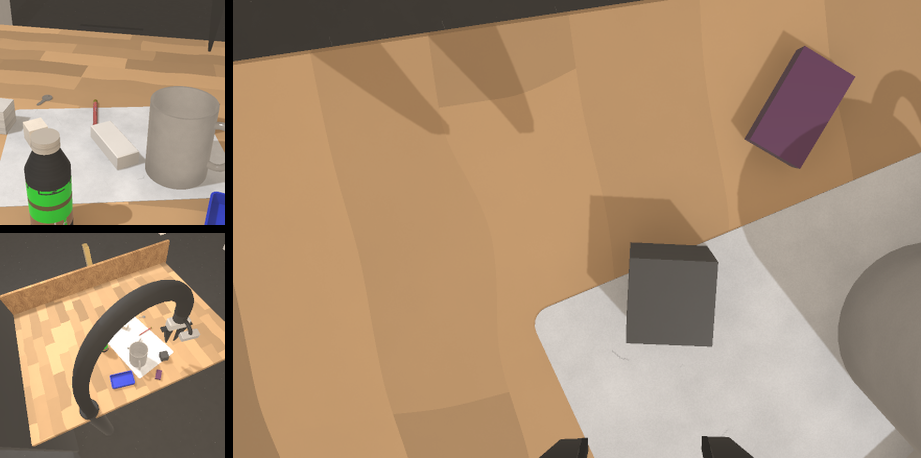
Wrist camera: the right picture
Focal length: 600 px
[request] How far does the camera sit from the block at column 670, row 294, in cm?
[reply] 25.8
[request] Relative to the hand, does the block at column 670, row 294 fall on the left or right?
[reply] right
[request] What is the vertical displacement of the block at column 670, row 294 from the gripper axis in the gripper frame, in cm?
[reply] up 1.8
